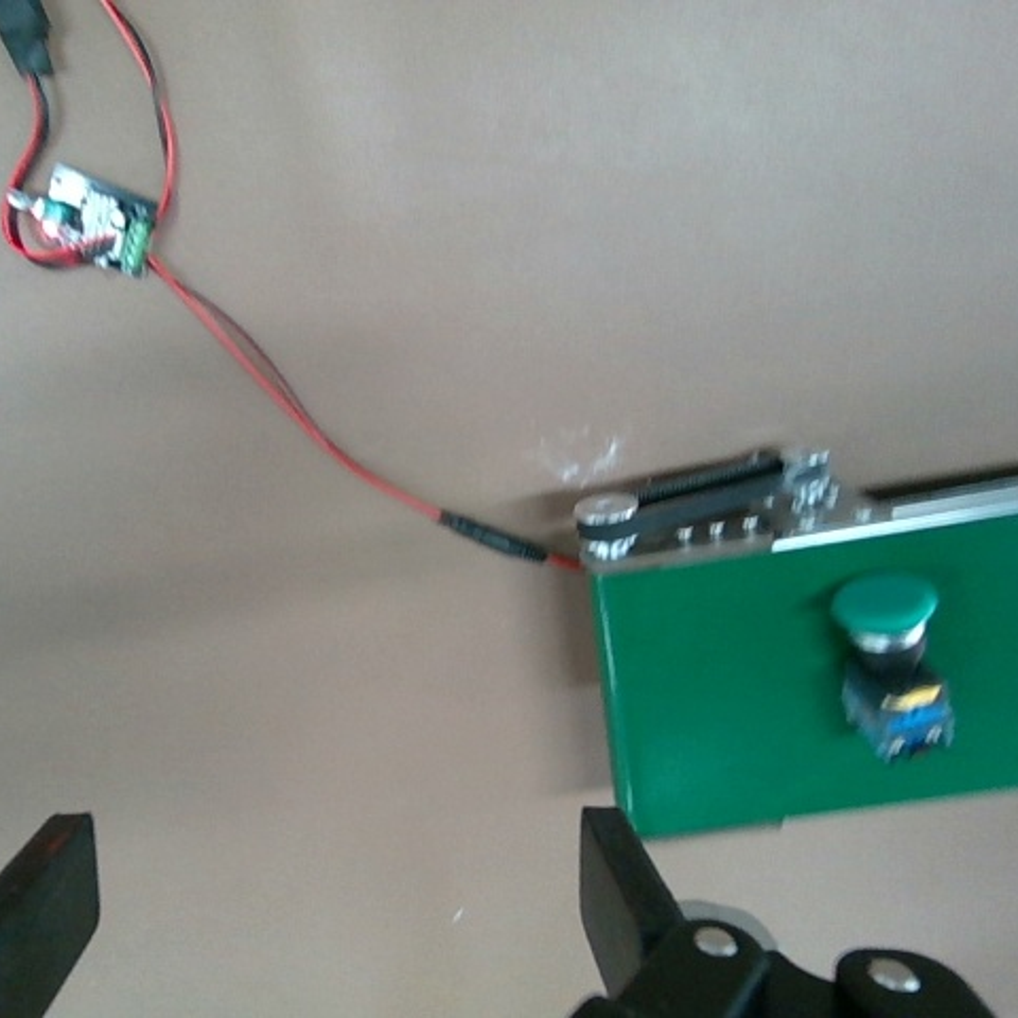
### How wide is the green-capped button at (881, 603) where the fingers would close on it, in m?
The green-capped button at (881, 603): about 0.027 m.

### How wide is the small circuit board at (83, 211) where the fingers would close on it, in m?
The small circuit board at (83, 211): about 0.030 m.

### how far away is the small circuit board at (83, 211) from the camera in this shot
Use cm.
37.4 cm or so.

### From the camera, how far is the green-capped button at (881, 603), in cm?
The green-capped button at (881, 603) sits about 36.0 cm away.

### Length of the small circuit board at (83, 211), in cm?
Somewhere around 5.3 cm.

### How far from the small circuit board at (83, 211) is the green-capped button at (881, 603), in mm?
I'd say 399 mm.

